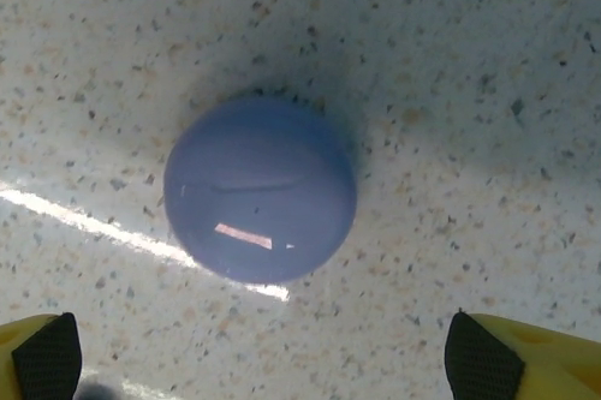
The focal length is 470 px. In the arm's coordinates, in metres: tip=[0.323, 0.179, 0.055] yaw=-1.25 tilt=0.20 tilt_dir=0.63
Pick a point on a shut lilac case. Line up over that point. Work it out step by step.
Shut lilac case: at (260, 187)
Where the gripper would land: (266, 269)
Gap right in the picture ≈ -0.001 m
Gap up in the picture ≈ 0.022 m
Picture right, in the arm's axes = (cos(yaw), sin(yaw)) = (cos(-1.25), sin(-1.25)) = (0.315, -0.949)
Picture up, in the arm's axes = (-sin(yaw), cos(yaw)) = (0.949, 0.315)
Move = gap right × picture right + gap up × picture up = -0.001 × (0.315, -0.949) + 0.022 × (0.949, 0.315) = (0.021, 0.008) m
New position = tip + move = (0.323, 0.179) + (0.021, 0.008) = (0.344, 0.187) m
Length of the move = √(0.021² + 0.008²) = 0.022 m
Lined up already (within 0.02 m)? 0.022 ≥ 0.02, so no
